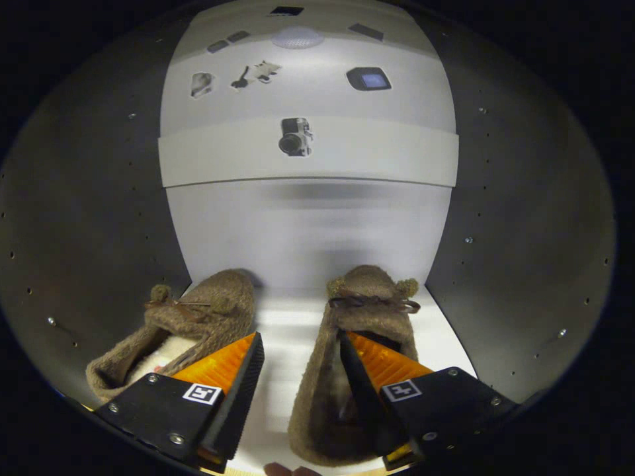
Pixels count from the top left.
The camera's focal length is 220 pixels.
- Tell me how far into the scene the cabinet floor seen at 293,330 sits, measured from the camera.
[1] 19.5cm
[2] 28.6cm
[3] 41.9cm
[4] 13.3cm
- 1
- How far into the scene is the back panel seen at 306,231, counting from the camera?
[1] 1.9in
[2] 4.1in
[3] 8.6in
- 3
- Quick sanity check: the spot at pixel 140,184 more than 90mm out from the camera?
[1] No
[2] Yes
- 2
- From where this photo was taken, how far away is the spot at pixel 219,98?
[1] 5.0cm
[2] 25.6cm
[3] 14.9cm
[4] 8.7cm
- 3
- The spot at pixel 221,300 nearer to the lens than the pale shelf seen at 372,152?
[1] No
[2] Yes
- 2
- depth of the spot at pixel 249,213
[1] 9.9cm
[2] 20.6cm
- 2
